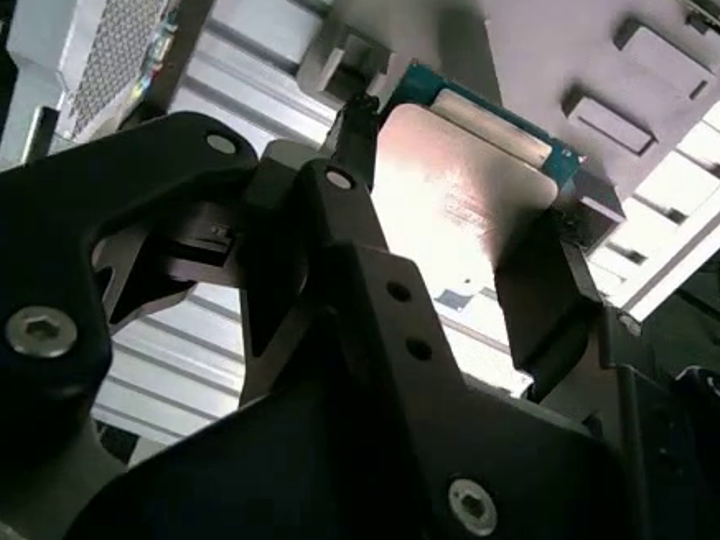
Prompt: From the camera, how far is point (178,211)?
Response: 10.1 cm

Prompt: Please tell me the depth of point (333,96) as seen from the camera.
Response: 34.3 cm

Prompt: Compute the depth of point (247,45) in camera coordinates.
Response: 37.5 cm

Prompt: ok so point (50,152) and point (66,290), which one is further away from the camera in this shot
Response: point (50,152)

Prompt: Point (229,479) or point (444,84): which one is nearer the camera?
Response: point (229,479)

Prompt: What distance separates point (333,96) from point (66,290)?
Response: 28.8 cm

